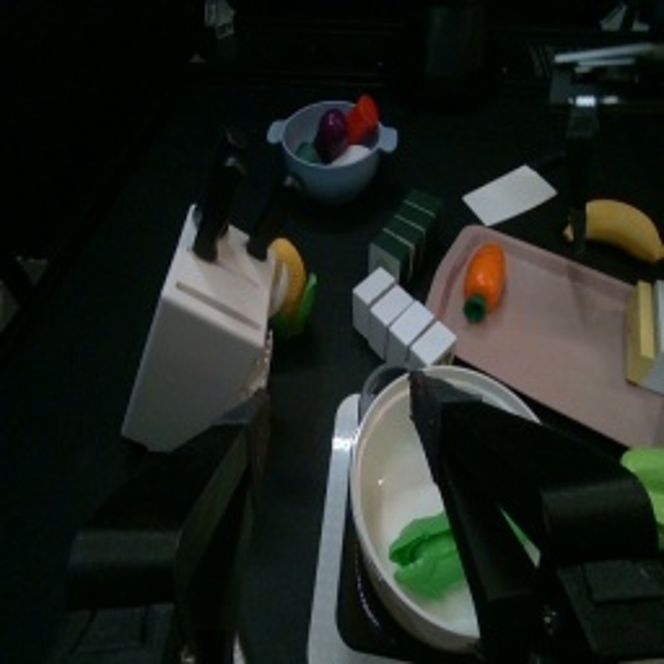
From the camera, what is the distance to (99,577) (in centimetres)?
6.8

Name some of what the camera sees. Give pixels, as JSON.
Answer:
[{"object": "white knife block", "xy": [195, 325]}, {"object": "white pot", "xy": [390, 494]}]

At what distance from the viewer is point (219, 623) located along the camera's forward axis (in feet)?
0.322

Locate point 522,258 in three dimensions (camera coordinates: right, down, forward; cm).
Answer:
(23.7, -7.2, 50.8)

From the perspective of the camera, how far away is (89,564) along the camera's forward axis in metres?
0.068

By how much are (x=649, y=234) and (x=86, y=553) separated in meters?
0.607

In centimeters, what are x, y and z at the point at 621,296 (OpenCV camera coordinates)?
(33.2, -3.3, 46.5)

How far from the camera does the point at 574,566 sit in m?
0.071

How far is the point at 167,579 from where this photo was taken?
6.8 cm

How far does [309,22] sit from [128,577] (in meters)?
0.958

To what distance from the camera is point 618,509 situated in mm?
72

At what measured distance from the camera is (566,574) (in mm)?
71

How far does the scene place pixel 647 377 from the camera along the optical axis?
40.6cm
